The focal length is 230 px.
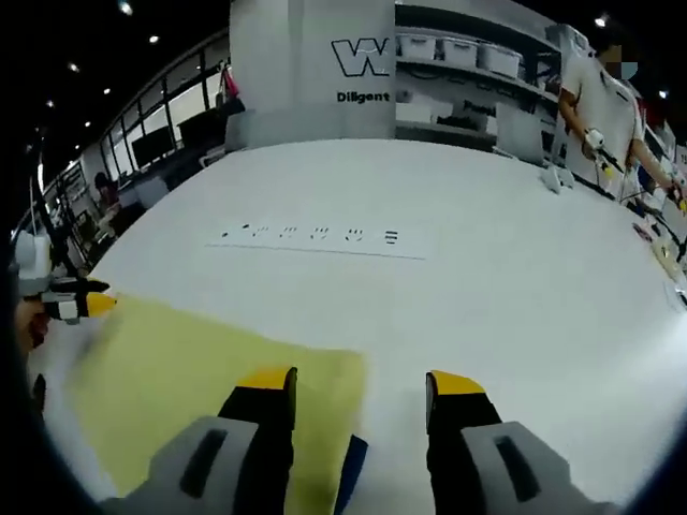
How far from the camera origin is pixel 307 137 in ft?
6.743

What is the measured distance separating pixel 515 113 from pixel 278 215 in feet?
5.709

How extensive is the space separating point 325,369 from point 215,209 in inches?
14.72

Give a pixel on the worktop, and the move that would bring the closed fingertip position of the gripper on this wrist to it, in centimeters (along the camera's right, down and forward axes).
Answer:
(494, 290), offset (12.2, -3.4, 6.2)

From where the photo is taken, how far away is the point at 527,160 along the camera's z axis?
1.111 m

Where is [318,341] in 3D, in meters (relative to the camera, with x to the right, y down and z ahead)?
(-0.029, 0.056, 0.165)

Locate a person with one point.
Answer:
(607, 107)

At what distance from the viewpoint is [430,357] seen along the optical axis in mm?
149

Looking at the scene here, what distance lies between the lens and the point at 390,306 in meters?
0.186

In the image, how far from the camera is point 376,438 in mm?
110

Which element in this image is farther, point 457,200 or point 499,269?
point 457,200

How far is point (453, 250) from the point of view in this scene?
0.236 metres

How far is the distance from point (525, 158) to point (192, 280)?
5.955ft

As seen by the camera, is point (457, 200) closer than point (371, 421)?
No

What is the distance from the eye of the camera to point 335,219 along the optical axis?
0.959ft

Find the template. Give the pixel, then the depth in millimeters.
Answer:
(183,370), 134 millimeters

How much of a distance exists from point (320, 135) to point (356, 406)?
247.0 centimetres

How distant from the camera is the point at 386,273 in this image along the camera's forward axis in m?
0.215

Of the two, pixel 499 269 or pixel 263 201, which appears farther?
pixel 263 201

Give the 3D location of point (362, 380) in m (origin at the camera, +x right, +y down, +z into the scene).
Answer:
(0.004, 0.075, 0.138)
